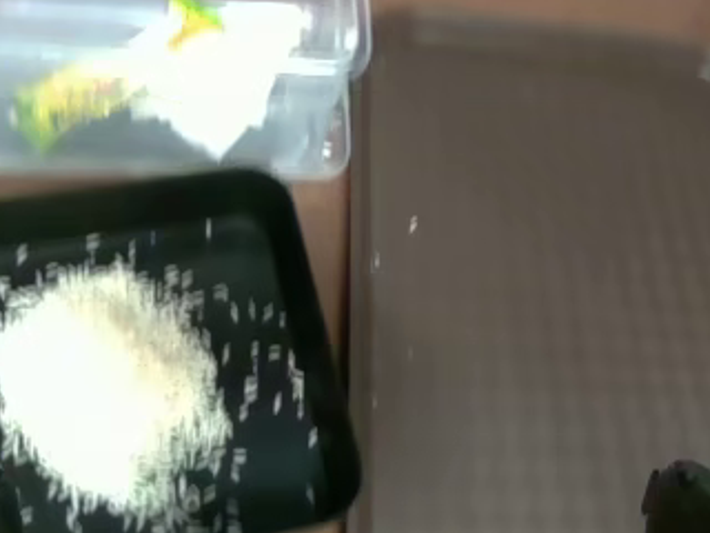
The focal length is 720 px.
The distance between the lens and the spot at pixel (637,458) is 386mm.
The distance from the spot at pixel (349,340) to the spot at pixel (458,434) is 74mm.
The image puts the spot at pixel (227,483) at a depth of 346mm.
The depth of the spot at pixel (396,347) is 391mm.
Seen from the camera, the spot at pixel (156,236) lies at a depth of 396mm.
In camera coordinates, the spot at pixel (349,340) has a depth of 384mm.
